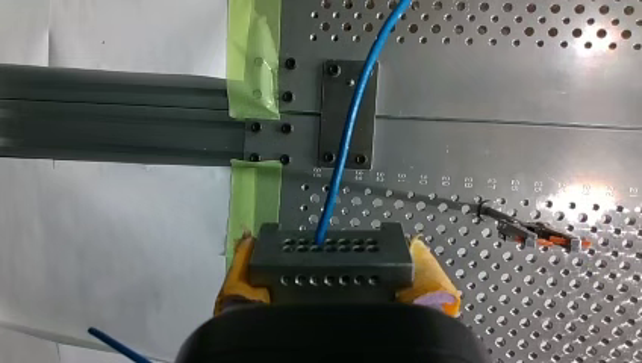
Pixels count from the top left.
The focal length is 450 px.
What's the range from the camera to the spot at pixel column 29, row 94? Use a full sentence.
The spot at pixel column 29, row 94 lies at roughly 471 mm from the camera.
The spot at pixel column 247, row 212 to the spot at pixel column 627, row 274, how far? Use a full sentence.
The Euclidean distance from the spot at pixel column 247, row 212 to the spot at pixel column 627, row 274 measures 350 mm.
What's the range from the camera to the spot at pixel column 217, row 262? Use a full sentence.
In this image, the depth of the spot at pixel column 217, row 262 is roughly 452 mm.
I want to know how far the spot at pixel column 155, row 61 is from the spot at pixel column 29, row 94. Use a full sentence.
The actual distance between the spot at pixel column 155, row 61 and the spot at pixel column 29, row 94 is close to 146 mm.
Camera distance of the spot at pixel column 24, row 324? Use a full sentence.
The scene depth at the spot at pixel column 24, row 324 is 501 mm.
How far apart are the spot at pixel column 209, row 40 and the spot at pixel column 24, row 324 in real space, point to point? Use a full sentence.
The real-world distance between the spot at pixel column 209, row 40 and the spot at pixel column 24, row 324 is approximately 370 mm.
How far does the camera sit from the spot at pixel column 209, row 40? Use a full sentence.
Relative to the camera, the spot at pixel column 209, row 40 sits at a depth of 434 mm.
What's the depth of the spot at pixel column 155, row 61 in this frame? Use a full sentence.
The photo places the spot at pixel column 155, row 61 at a depth of 443 mm.
